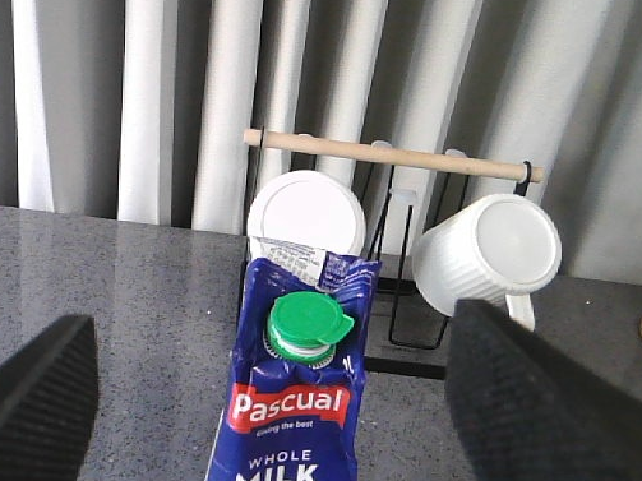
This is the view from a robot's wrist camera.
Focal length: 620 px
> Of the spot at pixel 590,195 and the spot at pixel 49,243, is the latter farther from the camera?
no
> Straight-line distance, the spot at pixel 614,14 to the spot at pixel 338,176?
30.9 cm
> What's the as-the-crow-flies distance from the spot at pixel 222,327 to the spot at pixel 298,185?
16.5 cm
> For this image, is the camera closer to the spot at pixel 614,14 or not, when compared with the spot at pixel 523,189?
no
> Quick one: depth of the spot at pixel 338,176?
64.1 cm
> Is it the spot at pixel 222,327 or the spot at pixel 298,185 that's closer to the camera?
the spot at pixel 298,185
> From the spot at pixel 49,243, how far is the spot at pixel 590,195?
58.1 cm
